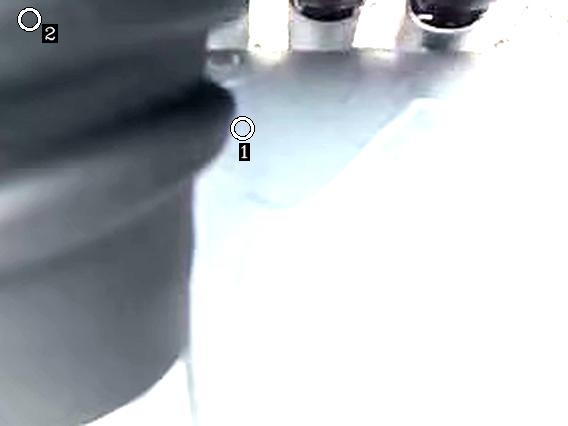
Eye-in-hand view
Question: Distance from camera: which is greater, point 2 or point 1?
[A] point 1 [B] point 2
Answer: [A] point 1

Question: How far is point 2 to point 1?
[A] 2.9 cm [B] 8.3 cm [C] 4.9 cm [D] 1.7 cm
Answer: [C] 4.9 cm

